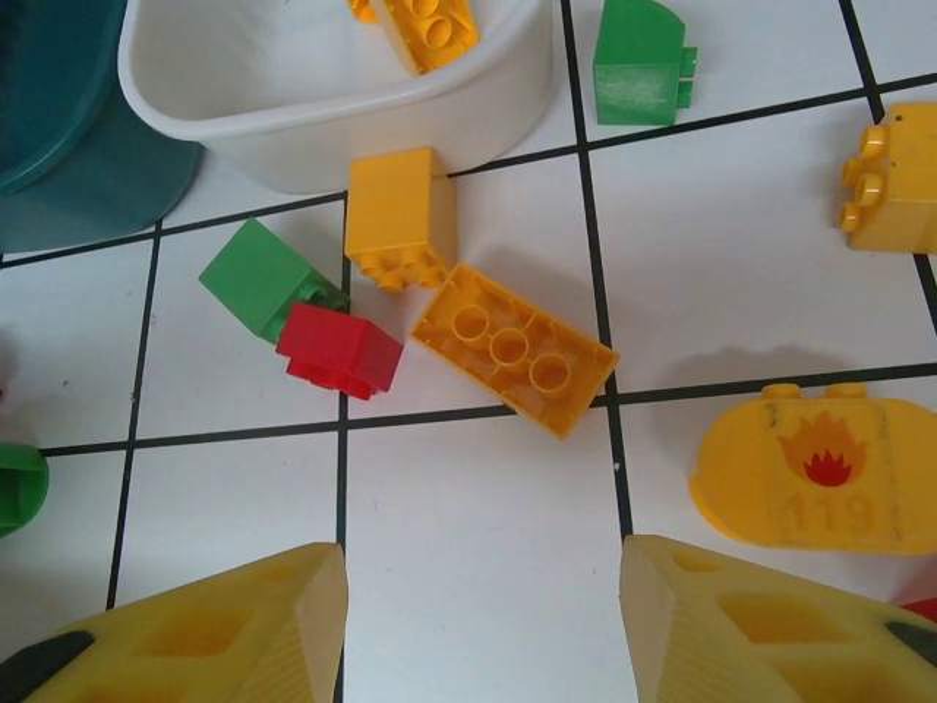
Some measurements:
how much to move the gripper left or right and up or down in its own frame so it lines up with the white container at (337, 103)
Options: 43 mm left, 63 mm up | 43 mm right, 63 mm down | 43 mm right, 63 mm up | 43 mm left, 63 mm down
43 mm left, 63 mm up
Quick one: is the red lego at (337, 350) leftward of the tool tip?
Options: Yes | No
Yes
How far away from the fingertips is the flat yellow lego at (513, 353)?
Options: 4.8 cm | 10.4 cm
10.4 cm
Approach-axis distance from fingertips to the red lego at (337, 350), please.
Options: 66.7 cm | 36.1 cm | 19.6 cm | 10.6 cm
10.6 cm
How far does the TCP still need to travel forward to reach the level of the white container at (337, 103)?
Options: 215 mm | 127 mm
127 mm
